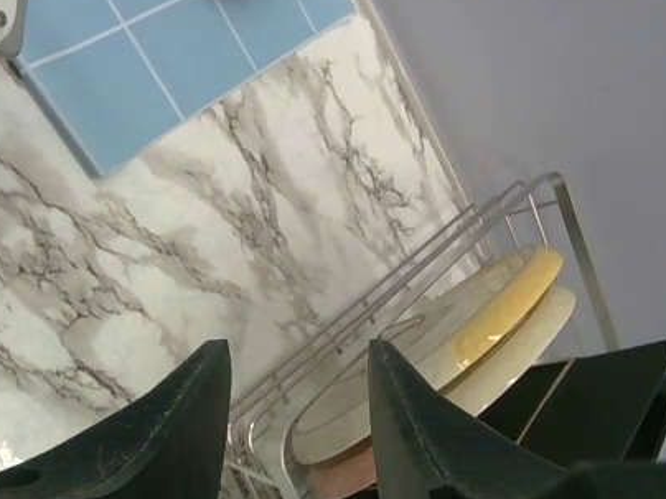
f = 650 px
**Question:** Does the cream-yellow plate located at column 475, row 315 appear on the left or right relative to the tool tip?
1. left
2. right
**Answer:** 2

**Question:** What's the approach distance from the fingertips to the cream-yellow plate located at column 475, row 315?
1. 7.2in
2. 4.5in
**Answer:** 2

